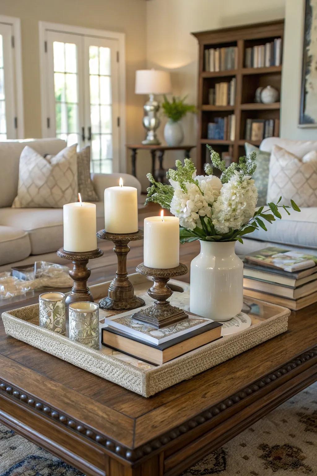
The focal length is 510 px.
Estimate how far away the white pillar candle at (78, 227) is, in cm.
134.2
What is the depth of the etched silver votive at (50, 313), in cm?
129.4
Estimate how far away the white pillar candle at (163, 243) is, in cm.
120.4
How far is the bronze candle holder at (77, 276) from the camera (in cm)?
137.1
